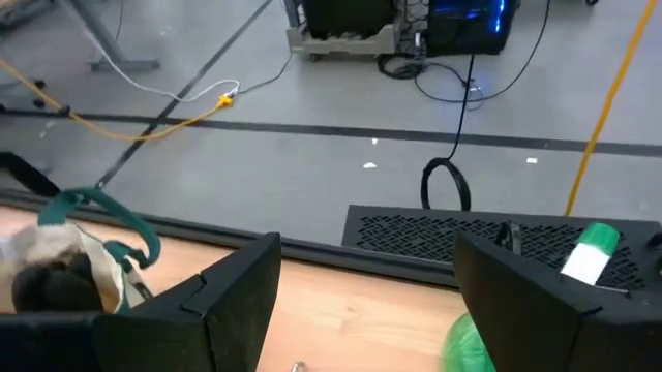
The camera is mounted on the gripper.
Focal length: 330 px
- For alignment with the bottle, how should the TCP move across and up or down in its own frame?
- right: 11.4 centimetres; down: 3.6 centimetres
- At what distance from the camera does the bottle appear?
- ~16.6 centimetres
